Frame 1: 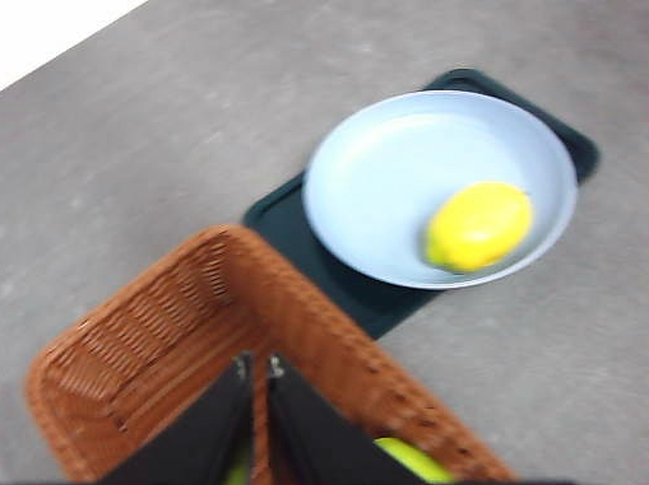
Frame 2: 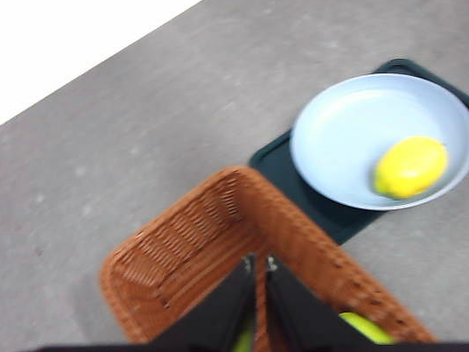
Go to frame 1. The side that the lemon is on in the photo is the right.
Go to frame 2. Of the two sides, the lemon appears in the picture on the right.
